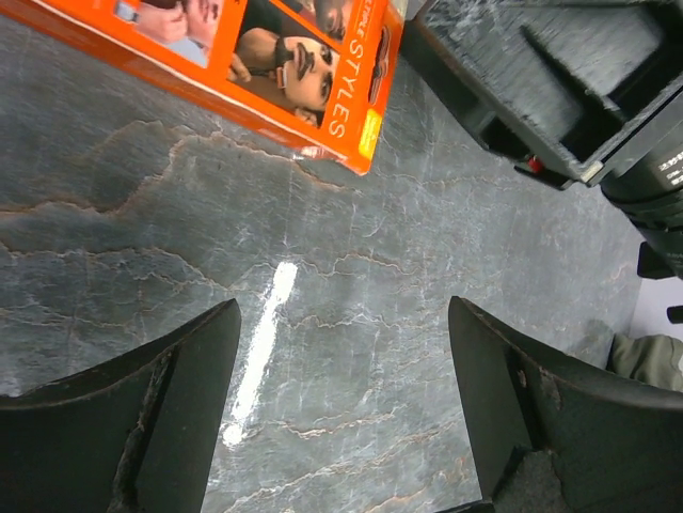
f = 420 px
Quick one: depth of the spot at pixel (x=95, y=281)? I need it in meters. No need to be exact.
Estimated at 0.13m.
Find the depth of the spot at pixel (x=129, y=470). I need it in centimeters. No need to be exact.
Depth: 7cm.
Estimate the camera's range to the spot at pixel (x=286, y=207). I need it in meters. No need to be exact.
I'd estimate 0.18m.
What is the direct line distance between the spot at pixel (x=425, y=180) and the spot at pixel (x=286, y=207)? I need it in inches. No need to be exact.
~4in
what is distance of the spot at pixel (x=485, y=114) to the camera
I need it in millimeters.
217mm.
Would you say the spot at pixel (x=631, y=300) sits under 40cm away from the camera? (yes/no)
No
